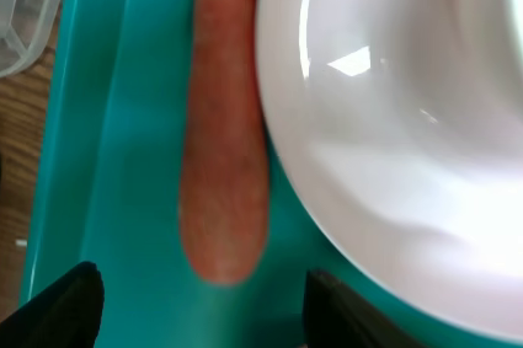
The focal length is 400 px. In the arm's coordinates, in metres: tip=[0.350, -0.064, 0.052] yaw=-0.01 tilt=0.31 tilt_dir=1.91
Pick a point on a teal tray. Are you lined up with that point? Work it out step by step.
Teal tray: pixel (176, 320)
Spot straight below the gripper: (210, 237)
Error right in the image ≈ -0.016 m
Error up in the image ≈ -0.048 m
Image right, in the arm's axes = (cos(yaw), sin(yaw)) = (cos(-0.01), sin(-0.01)) = (1.000, -0.010)
Image up, in the arm's axes = (-sin(yaw), cos(yaw)) = (0.010, 1.000)
Move = error right × image right + error up × image up = -0.016 × (1.000, -0.010) + (-0.048) × (0.010, 1.000) = (-0.016, -0.048) m
New position = tip + move = (0.350, -0.064) + (-0.016, -0.048) = (0.334, -0.112) m
Length of the move = √((-0.016)² + (-0.048)²) = 0.051 m
Lined up (within 0.02 m)? 0.051 ≥ 0.02, so no
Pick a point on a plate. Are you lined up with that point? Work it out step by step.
Plate: pixel (442, 186)
Spot straight below the gripper: (210, 237)
Error right in the image ≈ 0.076 m
Error up in the image ≈ 0.014 m
Image right, in the arm's axes = (cos(yaw), sin(yaw)) = (cos(-0.01), sin(-0.01)) = (1.000, -0.010)
Image up, in the arm's axes = (-sin(yaw), cos(yaw)) = (0.010, 1.000)
Move = error right × image right + error up × image up = 0.076 × (1.000, -0.010) + 0.014 × (0.010, 1.000) = (0.076, 0.013) m
New position = tip + move = (0.350, -0.064) + (0.076, 0.013) = (0.426, -0.051) m
Length of the move = √(0.076² + 0.013²) = 0.077 m
Lined up (within 0.02 m)? 0.077 ≥ 0.02, so no
